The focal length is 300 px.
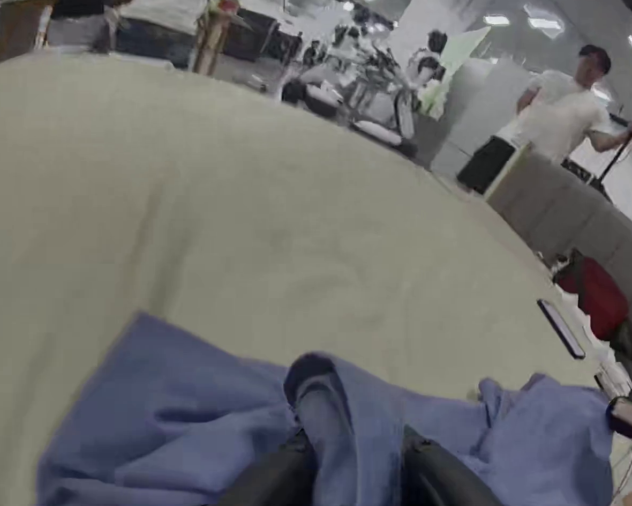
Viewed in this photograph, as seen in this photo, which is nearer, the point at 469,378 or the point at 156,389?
the point at 156,389

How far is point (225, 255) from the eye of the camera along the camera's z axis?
23.8cm

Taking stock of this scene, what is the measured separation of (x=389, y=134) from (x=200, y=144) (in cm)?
277.8

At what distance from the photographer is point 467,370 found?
0.817 feet

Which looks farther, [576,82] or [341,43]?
[341,43]

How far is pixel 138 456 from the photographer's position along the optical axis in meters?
0.099

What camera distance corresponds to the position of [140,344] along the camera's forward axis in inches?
5.76

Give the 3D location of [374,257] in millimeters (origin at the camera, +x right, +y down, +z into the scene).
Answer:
(66, 5, 342)

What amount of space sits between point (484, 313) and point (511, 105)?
330.0cm

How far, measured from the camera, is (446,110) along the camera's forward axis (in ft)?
10.175

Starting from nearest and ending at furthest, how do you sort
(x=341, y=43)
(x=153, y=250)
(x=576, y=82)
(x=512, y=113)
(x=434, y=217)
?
(x=153, y=250)
(x=434, y=217)
(x=576, y=82)
(x=512, y=113)
(x=341, y=43)

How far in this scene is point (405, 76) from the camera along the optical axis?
247.7 cm

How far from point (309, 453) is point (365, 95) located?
406.6 cm

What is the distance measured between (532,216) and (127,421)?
4.231 ft

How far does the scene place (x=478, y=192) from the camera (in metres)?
1.609

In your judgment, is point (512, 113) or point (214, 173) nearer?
point (214, 173)

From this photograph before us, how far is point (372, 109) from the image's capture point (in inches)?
141.49

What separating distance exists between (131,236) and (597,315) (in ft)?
3.206

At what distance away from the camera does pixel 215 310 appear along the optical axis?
19.1 centimetres

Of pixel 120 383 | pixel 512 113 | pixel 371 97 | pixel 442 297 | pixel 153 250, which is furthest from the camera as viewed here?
pixel 371 97

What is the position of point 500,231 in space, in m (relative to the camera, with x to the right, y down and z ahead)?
(0.600, -0.087, 0.879)

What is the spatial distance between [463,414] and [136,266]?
0.799 feet

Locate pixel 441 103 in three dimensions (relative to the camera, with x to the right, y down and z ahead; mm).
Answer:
(1404, -1823, 3168)
